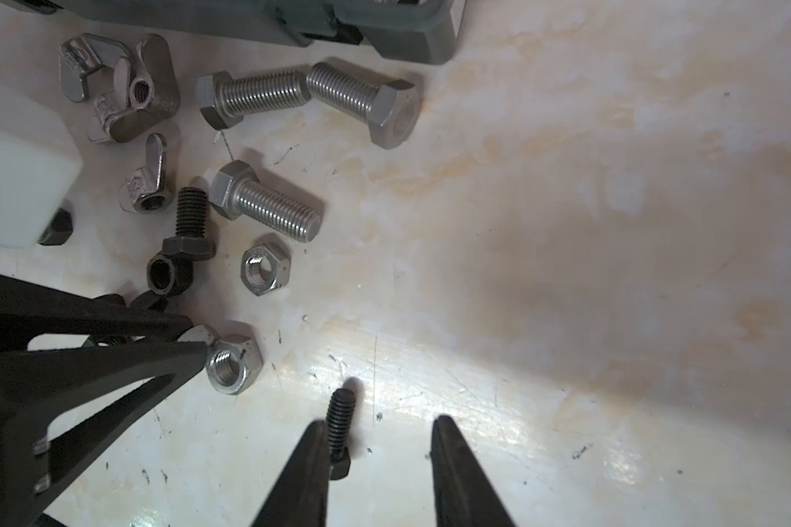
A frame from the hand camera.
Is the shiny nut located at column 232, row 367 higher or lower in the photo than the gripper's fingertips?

Higher

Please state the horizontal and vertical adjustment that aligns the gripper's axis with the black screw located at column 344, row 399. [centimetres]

Left 1.9 centimeters; down 5.0 centimeters

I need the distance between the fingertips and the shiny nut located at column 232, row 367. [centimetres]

12.4 centimeters

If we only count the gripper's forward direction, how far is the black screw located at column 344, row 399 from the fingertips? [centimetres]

5.7 centimeters

